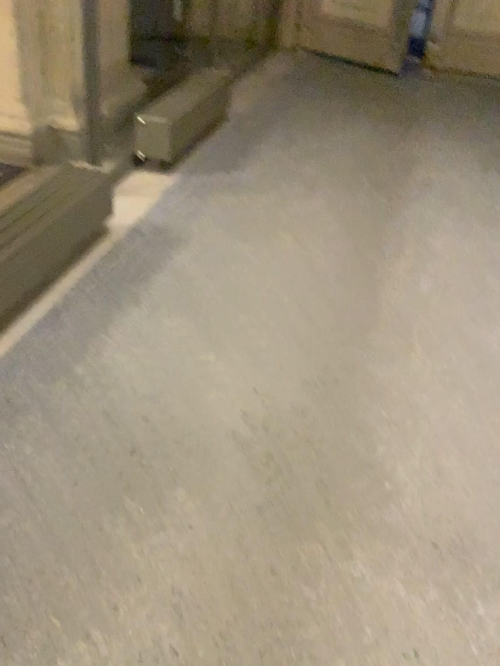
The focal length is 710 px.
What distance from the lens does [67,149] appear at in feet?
13.4

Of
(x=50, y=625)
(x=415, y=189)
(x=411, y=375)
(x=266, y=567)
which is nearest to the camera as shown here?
(x=50, y=625)

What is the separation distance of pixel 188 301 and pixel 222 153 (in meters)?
1.93

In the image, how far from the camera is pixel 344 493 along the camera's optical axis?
2081mm

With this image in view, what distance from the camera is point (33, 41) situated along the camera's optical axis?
3.76 m

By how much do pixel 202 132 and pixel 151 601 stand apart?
3402 mm

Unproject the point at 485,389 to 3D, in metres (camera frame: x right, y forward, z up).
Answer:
(0.86, 2.63, -0.21)

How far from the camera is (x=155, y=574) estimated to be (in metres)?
1.76

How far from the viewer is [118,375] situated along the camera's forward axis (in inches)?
97.3

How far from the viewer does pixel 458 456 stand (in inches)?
89.7

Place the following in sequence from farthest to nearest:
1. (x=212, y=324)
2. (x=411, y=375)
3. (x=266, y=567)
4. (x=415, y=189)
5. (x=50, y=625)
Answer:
1. (x=415, y=189)
2. (x=212, y=324)
3. (x=411, y=375)
4. (x=266, y=567)
5. (x=50, y=625)

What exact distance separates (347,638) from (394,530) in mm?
399

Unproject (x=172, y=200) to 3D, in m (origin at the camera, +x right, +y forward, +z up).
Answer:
(-0.42, 3.88, 0.72)

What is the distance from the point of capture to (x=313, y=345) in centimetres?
277

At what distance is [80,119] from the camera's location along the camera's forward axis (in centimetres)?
402

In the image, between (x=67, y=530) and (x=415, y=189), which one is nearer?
(x=67, y=530)

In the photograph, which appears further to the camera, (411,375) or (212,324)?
(212,324)

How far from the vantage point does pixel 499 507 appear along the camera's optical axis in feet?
6.88

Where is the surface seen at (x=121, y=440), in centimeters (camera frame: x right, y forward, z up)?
(-40, 218, -33)

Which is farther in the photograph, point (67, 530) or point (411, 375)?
point (411, 375)

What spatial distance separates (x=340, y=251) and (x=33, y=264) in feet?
5.21

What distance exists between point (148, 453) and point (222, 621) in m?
0.63

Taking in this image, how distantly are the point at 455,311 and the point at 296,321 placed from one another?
2.41ft
